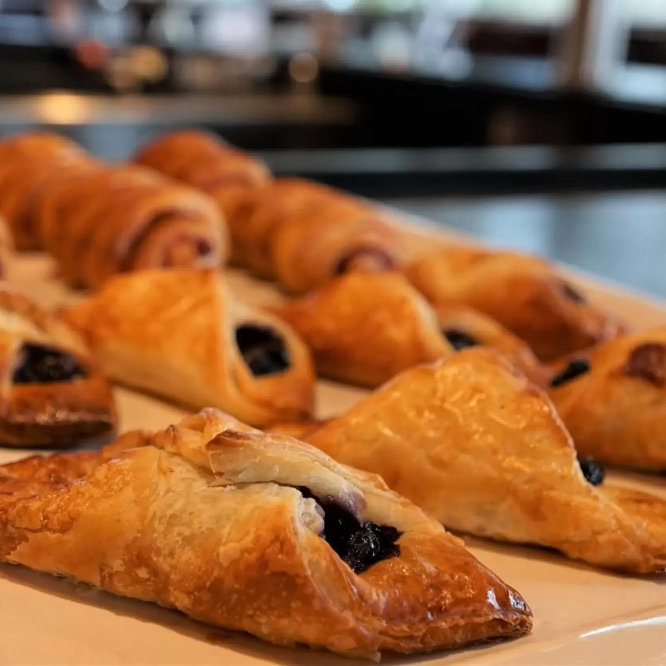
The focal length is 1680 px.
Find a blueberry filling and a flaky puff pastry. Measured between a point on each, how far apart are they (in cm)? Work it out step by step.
Blueberry filling: at (355, 535), depth ~ 30.9 cm
Flaky puff pastry: at (237, 540), depth ~ 29.7 cm
Gap in the image plane ~ 2.1 cm
Depth gap = 30.9 - 29.7 = 1.2 cm
Distance = sqrt(gap in the image plane**2 + depth gap**2) = sqrt(2.1**2 + 1.2**2) = 2.4 cm
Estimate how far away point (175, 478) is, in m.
0.311
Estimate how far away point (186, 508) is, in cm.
30.6
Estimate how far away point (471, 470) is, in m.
0.341
